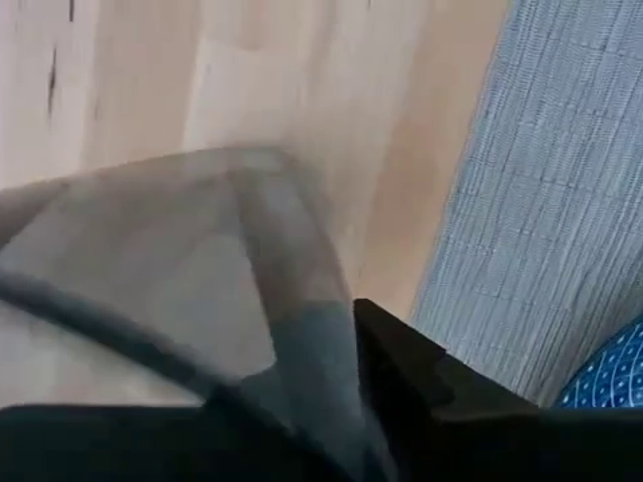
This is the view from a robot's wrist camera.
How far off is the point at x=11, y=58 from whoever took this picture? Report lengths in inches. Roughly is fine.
7in
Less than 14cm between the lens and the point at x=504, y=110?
no
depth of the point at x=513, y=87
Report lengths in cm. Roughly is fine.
19cm
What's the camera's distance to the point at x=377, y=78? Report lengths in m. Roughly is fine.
0.19m
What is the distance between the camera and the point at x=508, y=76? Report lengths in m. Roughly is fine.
0.19m
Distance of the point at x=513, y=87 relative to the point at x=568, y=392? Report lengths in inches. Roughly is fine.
6in
